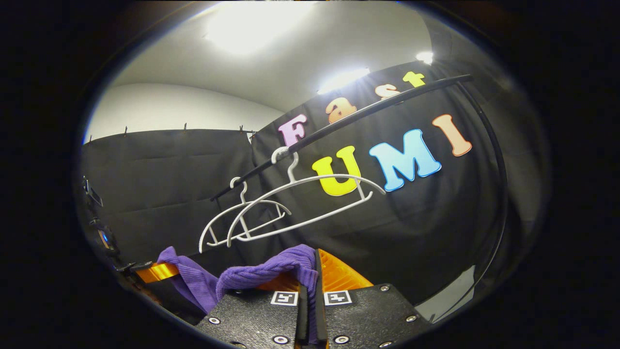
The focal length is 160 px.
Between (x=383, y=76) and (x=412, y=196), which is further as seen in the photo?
(x=383, y=76)

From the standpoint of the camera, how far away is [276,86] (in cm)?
210.1

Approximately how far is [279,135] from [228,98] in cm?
161.7

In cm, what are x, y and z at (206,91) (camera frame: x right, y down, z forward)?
(-157.5, -147.3, 157.3)

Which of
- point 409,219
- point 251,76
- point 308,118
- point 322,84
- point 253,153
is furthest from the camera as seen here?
point 322,84

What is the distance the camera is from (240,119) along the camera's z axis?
214.3 cm

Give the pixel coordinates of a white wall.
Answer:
(184,109)

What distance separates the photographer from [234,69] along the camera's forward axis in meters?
1.402

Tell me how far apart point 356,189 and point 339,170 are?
6.81 inches

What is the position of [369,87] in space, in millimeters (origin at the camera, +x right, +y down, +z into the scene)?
(427, -758, 911)

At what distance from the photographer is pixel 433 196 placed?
0.627m

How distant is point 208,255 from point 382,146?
1382 millimetres

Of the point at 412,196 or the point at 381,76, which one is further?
the point at 381,76

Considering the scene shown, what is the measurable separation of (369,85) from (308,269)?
4.147 feet

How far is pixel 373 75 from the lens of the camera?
89.4cm

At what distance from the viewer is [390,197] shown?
75.8 cm

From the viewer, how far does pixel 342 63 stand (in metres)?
1.831

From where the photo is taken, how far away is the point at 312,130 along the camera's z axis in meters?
1.116
